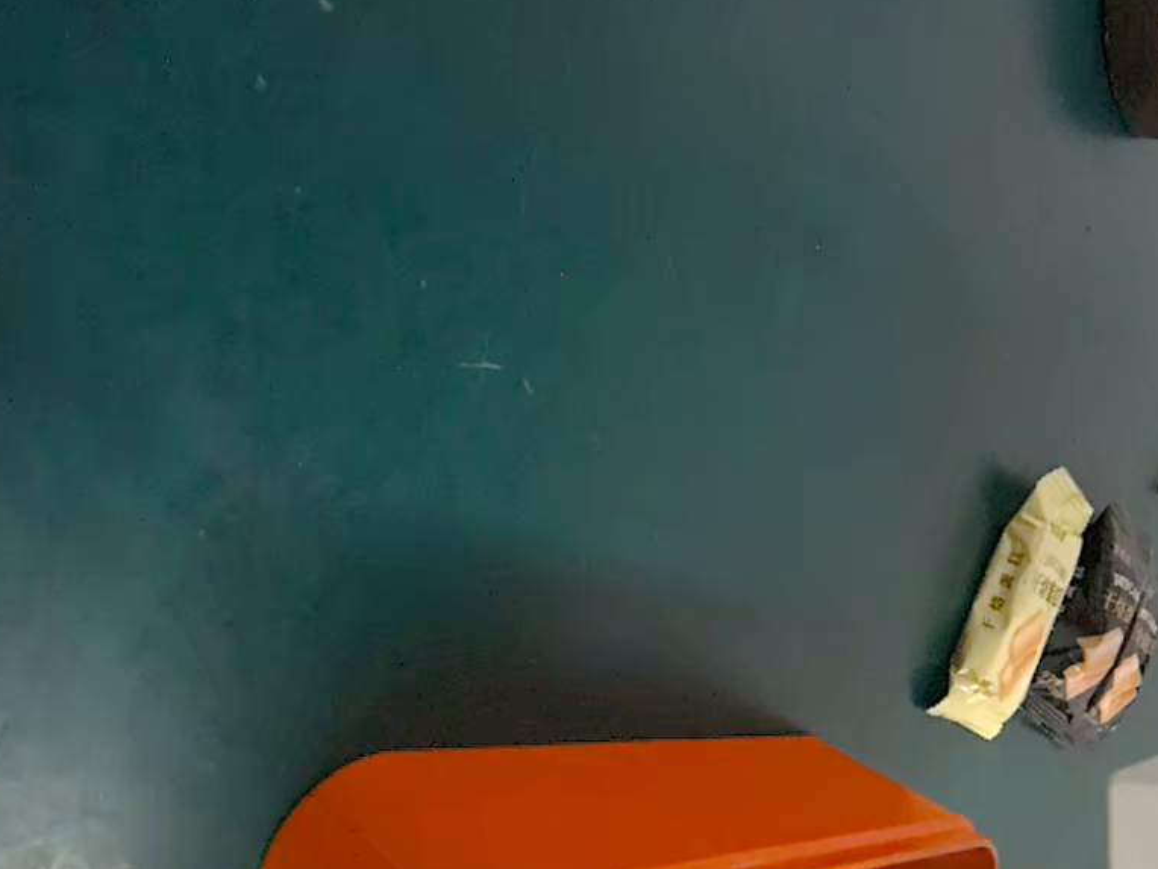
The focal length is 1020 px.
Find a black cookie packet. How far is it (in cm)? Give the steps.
Position in the image: (1095, 663)
Endpoints: (1066, 743), (1139, 539)
Span in the image = √((1139 - 1066)² + (743 - 539)²) = 217 px
Real span ≈ 8.3 cm
Depth = focal length × real span / span in the image = 1020 × 8.3 / 217 = 39.0 cm
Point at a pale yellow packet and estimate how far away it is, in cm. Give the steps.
Position in the image: (1014, 607)
Endpoints: (968, 728), (1070, 473)
Span in the image = √((1070 - 968)² + (728 - 473)²) = 275 px
Real span ≈ 8.9 cm
Depth = focal length × real span / span in the image = 1020 × 8.9 / 275 = 33.0 cm
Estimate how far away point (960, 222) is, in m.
0.280
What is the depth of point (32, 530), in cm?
13.8
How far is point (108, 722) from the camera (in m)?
0.152
